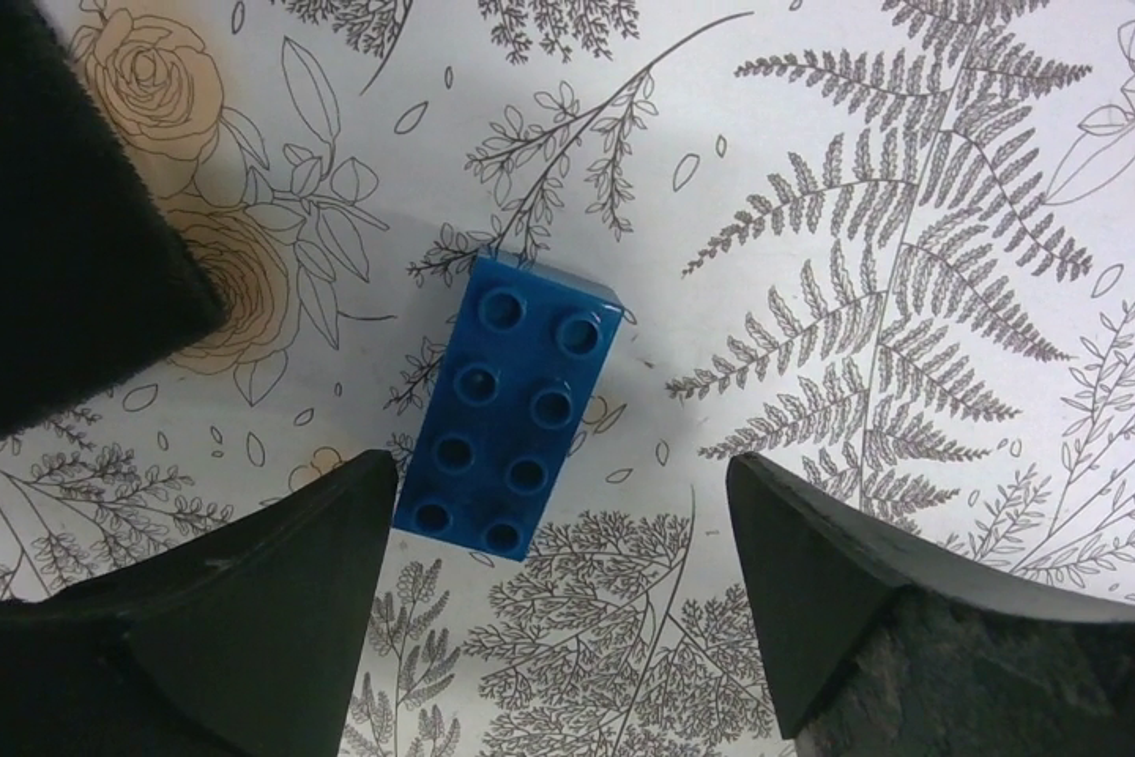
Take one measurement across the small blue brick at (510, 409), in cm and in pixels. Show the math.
Physical size ≈ 3.0 cm
Endpoints: (437, 384), (574, 431)
Size in pixels = √((574 − 437)² + (431 − 384)²) = 145 px
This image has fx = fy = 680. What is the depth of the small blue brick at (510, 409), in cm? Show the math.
Depth = focal length × physical size / size in pixels = 680 × 3.0 / 145 = 14.1 cm
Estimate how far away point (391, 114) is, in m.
0.141
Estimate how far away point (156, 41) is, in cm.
13.3
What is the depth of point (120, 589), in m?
0.075
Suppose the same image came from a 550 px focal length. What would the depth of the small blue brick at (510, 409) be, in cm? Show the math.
Depth = focal length × physical size / size in pixels = 550 × 3.0 / 145 = 11.4 cm
